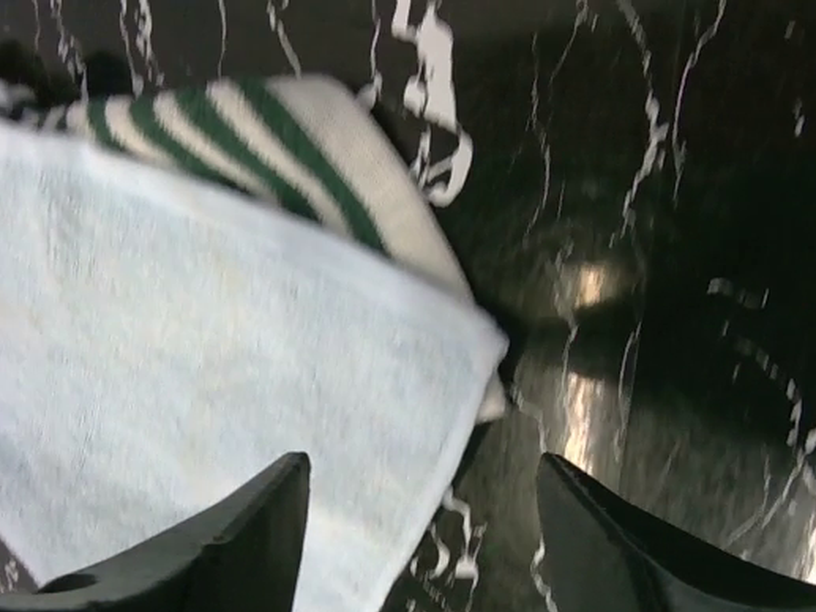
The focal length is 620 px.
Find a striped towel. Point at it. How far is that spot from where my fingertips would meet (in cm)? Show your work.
Where the fingertips would meet: pixel (421, 466), depth ≈ 14.9 cm
Striped towel: pixel (291, 142), depth ≈ 18.6 cm
Forward = object depth − fingertip depth = 18.6 − 14.9 = 3.7 cm
Right of the fingertips ≈ -4.0 cm
Down from the fingertips ≈ -9.3 cm
Straight-line distance = √(forward² + right² + down²) = √(3.7² + (-4.0)² + (-9.3)²) = 10.8 cm
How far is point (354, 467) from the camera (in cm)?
22.4
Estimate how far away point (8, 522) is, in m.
0.302
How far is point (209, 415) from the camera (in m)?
0.243
